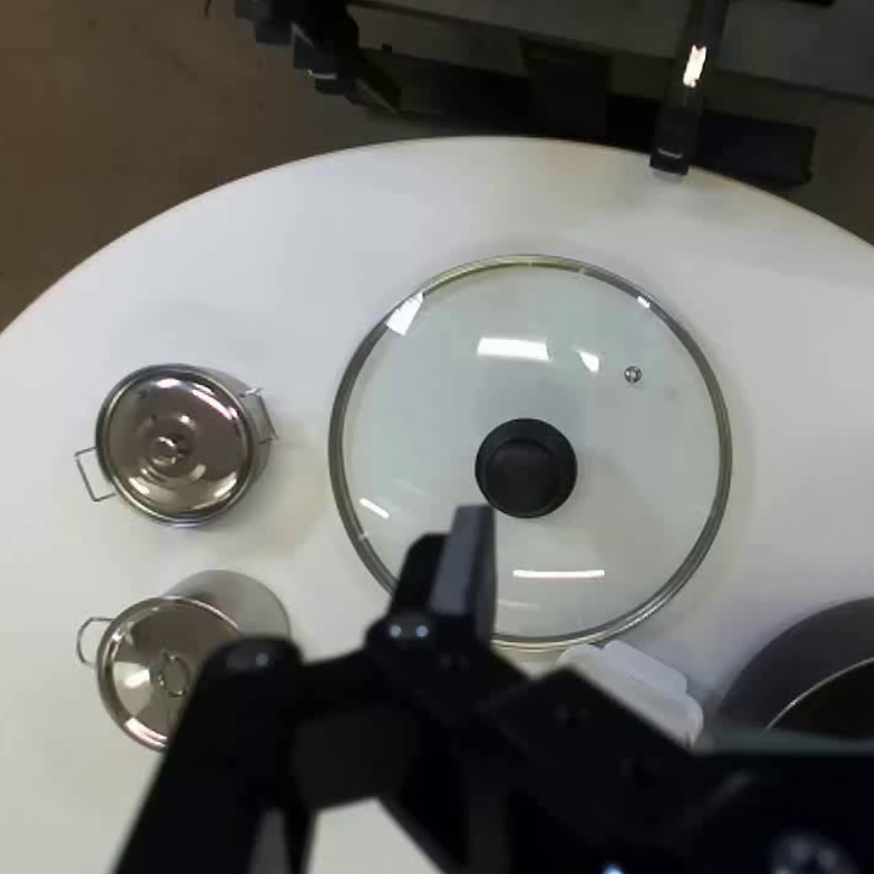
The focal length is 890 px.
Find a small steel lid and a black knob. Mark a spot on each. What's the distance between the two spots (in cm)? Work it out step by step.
Small steel lid: at (181, 447), depth ≈ 53.0 cm
Black knob: at (526, 459), depth ≈ 49.6 cm
Offset across the image ≈ 20.6 cm
Depth offset = 53.0 − 49.6 = 3.4 cm
Distance = √(offset across the image² + depth offset²) = √(20.6² + 3.4²) = 20.9 cm
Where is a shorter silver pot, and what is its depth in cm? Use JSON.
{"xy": [159, 641], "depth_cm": 51.8}
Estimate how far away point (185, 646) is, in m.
0.518
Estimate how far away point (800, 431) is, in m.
0.545
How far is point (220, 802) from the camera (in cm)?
8.5
